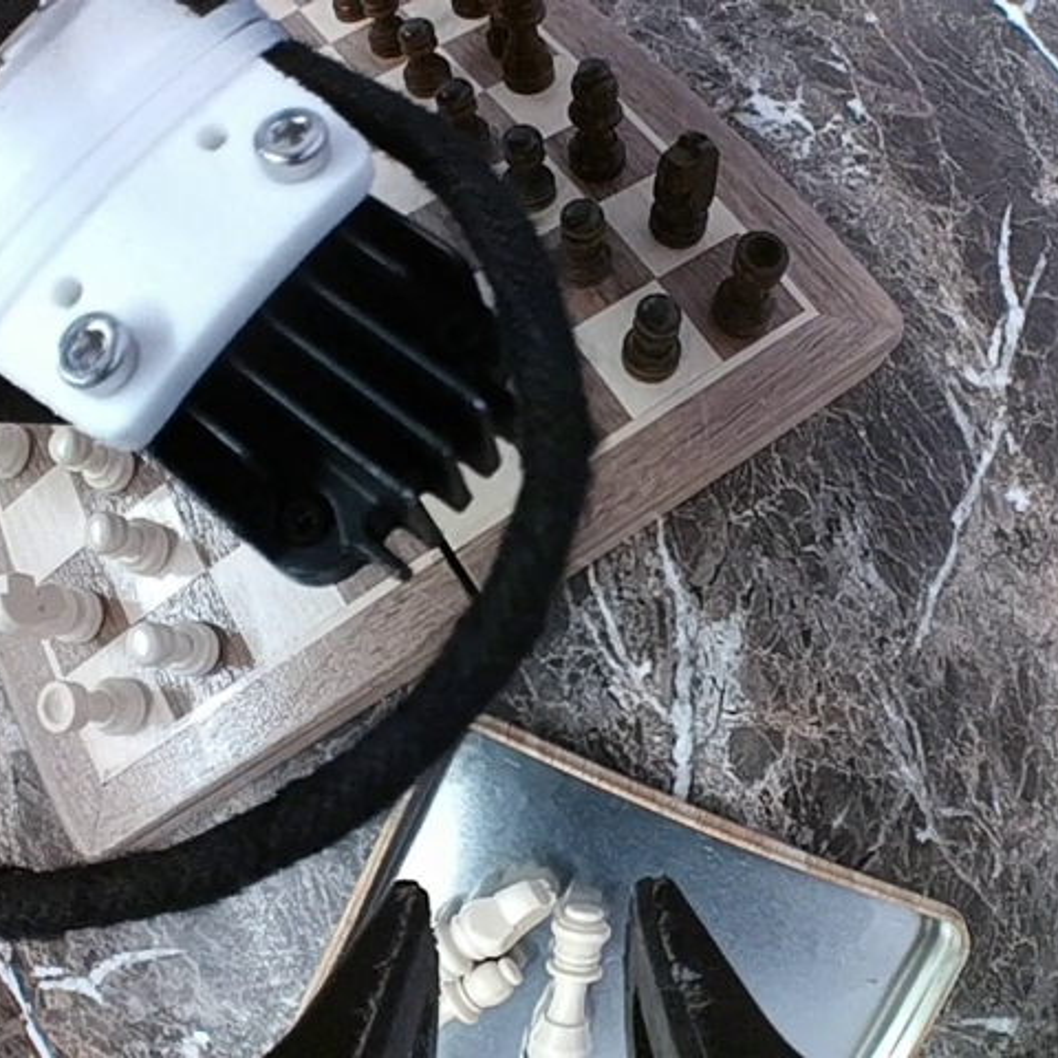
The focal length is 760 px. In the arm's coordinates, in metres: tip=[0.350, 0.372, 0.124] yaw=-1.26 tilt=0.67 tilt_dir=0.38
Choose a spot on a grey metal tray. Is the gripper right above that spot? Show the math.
Grey metal tray: at (849, 959)
Where the gripper would land: (555, 805)
Offset right in the image ≈ 0.087 m
Offset up in the image ≈ -0.052 m
Image right, in the arm's axes = (cos(yaw), sin(yaw)) = (cos(-1.26), sin(-1.26)) = (0.306, -0.952)
Image up, in the arm's axes = (-sin(yaw), cos(yaw)) = (0.952, 0.306)
Move = offset right * image right + offset up * image up = 0.087 * (0.306, -0.952) + (-0.052) * (0.952, 0.306) = (-0.023, -0.099) m
New position = tip + move = (0.350, 0.372) + (-0.023, -0.099) = (0.327, 0.273) m
Length of the move = sqrt((-0.023)^2 + (-0.099)^2) = 0.102 m
Lined up (within 0.02 m)? 0.102 >= 0.02, so no
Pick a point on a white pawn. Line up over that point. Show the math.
White pawn: at (184, 649)
Where the gripper would land: (555, 805)
Offset right in the image ≈ -0.092 m
Offset up in the image ≈ 0.040 m
Image right, in the arm's axes = (cos(yaw), sin(yaw)) = (cos(-1.26), sin(-1.26)) = (0.306, -0.952)
Image up, in the arm's axes = (-sin(yaw), cos(yaw)) = (0.952, 0.306)
Move = offset right * image right + offset up * image up = -0.092 * (0.306, -0.952) + 0.040 * (0.952, 0.306) = (0.010, 0.100) m
New position = tip + move = (0.350, 0.372) + (0.010, 0.100) = (0.360, 0.472) m
Length of the move = sqrt(0.010^2 + 0.100^2) = 0.100 m
Lined up to begin with (within 0.02 m)? 0.100 >= 0.02, so no
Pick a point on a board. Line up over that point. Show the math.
Board: at (316, 655)
Where the gripper would land: (555, 805)
Offset right in the image ≈ -0.060 m
Offset up in the image ≈ 0.040 m
Image right, in the arm's axes = (cos(yaw), sin(yaw)) = (cos(-1.26), sin(-1.26)) = (0.306, -0.952)
Image up, in the arm's axes = (-sin(yaw), cos(yaw)) = (0.952, 0.306)
Move = offset right * image right + offset up * image up = -0.060 * (0.306, -0.952) + 0.040 * (0.952, 0.306) = (0.020, 0.069) m
New position = tip + move = (0.350, 0.372) + (0.020, 0.069) = (0.370, 0.441) m
Length of the move = sqrt(0.020^2 + 0.069^2) = 0.072 m
Lined up to begin with (within 0.02 m)? 0.072 >= 0.02, so no
